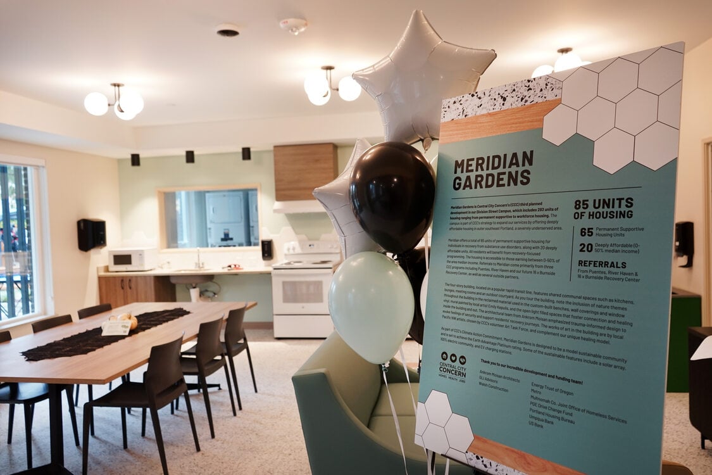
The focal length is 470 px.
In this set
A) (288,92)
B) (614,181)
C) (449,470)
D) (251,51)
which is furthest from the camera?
(288,92)

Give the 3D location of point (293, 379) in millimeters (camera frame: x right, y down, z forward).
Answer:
(-257, 589, 1961)

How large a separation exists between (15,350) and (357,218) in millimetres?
2785

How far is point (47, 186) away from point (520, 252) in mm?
5791

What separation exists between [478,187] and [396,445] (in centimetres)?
136

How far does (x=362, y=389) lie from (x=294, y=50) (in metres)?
2.41

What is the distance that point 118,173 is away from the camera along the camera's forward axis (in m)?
6.71

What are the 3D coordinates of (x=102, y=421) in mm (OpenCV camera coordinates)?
(-1907, 1385, 3562)

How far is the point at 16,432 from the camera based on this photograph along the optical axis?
3398 millimetres

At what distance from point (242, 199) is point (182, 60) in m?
3.24

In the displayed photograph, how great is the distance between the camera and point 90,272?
6016mm

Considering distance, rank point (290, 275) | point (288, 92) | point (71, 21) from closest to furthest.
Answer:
1. point (71, 21)
2. point (288, 92)
3. point (290, 275)

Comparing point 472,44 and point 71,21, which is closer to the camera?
point 71,21

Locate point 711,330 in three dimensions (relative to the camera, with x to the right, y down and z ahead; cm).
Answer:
(209, 54, 278)

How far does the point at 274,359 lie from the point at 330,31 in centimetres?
329

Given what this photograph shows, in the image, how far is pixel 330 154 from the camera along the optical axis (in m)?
5.82

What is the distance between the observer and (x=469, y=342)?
1.07 m

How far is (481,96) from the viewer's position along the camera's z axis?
1.10m

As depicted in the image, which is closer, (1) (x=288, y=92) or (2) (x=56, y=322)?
(2) (x=56, y=322)

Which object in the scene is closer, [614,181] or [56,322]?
[614,181]

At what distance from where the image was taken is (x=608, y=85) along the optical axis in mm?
907

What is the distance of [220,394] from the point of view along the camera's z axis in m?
4.03

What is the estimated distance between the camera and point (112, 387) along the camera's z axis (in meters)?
4.32
